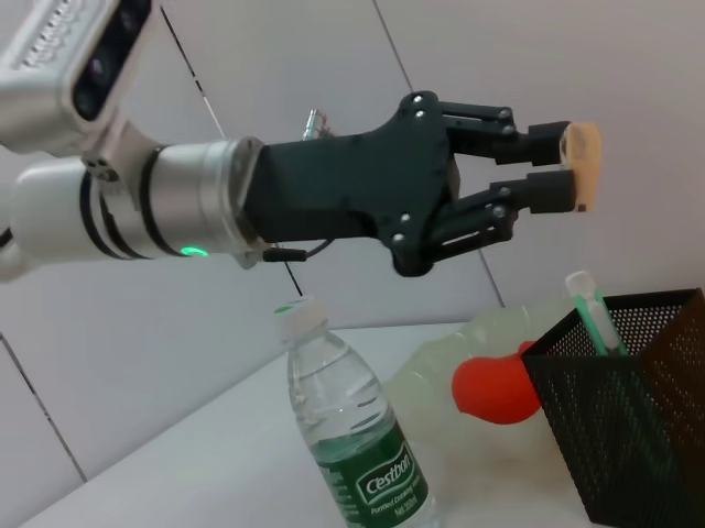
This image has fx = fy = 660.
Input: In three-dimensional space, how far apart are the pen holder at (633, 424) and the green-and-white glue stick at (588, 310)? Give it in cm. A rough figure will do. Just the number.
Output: 8
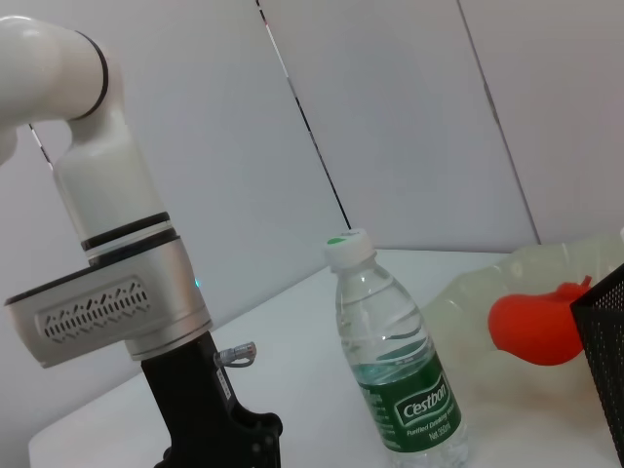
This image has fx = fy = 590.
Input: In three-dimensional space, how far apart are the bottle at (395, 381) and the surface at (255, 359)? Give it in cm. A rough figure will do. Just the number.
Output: 40
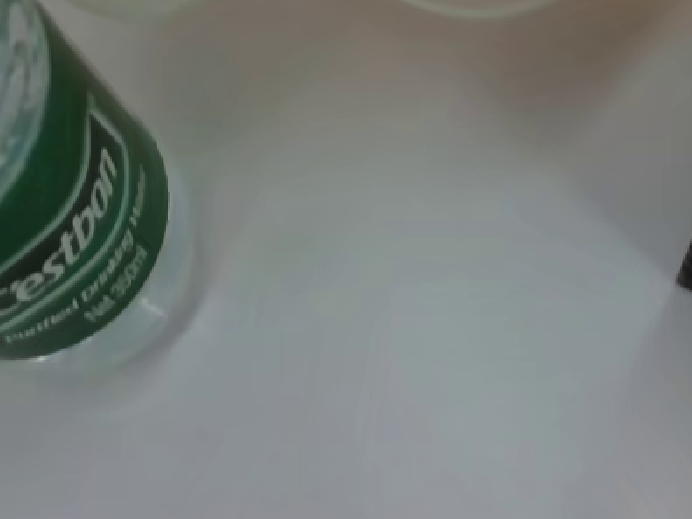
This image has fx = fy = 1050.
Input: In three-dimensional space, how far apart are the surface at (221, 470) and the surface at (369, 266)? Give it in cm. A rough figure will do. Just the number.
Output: 5
